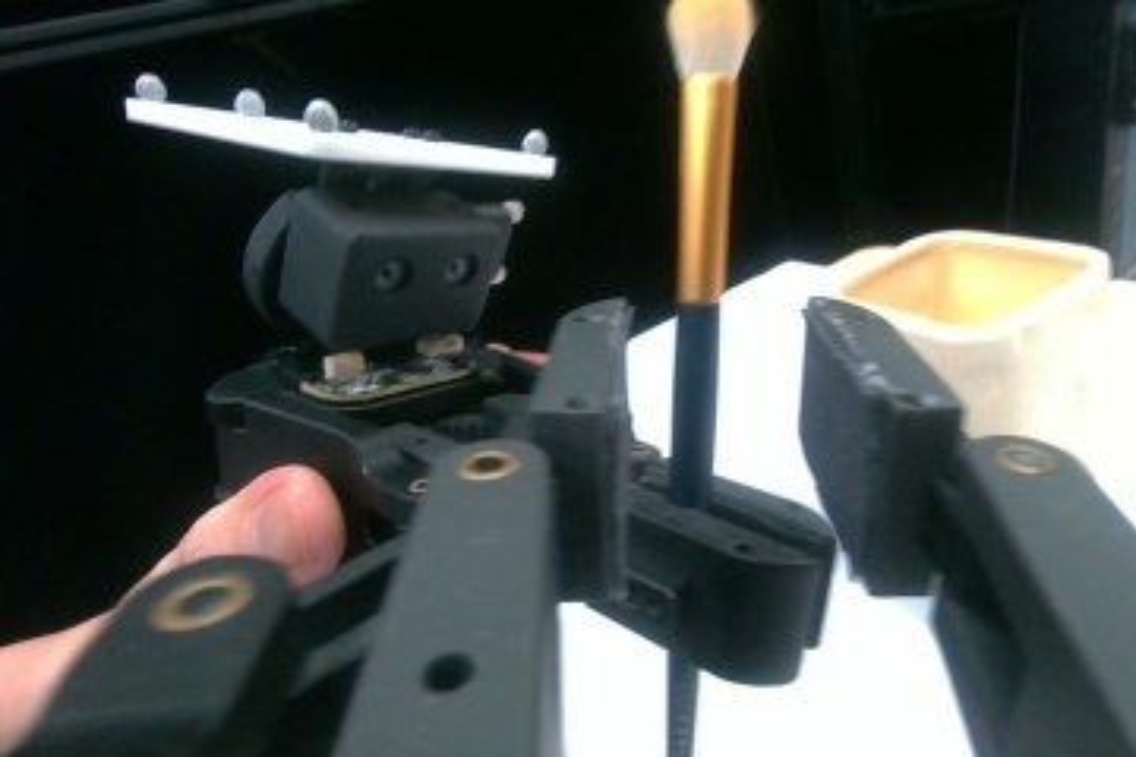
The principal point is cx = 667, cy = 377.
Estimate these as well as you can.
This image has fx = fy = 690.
Q1. Estimate the offset from the camera to the cream square cup in centimetres, expressed along x right, y down, z forward.
A1. (13.9, -3.4, 29.2)

Q2. Along the camera axes (x right, y down, z forward), how far is the gold ferrule from the camera in each direction? Give signed values in centimetres.
A2. (0.5, -3.6, 8.9)

